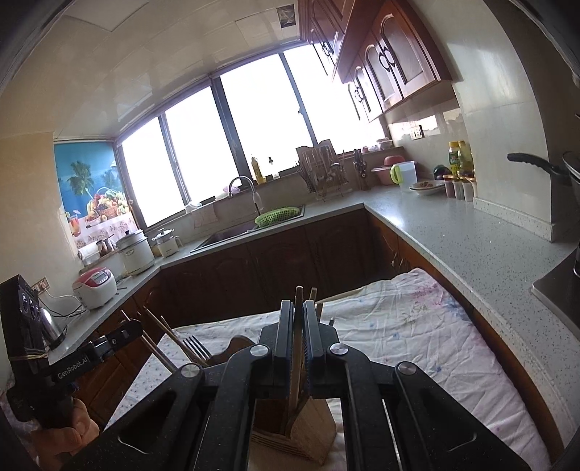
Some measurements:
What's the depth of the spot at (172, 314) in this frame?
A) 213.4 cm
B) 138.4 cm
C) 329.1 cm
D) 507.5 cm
B) 138.4 cm

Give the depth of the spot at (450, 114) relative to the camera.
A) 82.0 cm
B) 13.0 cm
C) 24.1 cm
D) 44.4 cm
A) 82.0 cm

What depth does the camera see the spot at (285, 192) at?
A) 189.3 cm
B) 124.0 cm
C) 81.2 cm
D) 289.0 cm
A) 189.3 cm

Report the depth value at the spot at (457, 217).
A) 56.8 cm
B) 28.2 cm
A) 56.8 cm

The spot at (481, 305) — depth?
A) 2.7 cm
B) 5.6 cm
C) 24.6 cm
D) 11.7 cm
C) 24.6 cm

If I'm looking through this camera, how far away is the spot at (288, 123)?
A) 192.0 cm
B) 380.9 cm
A) 192.0 cm

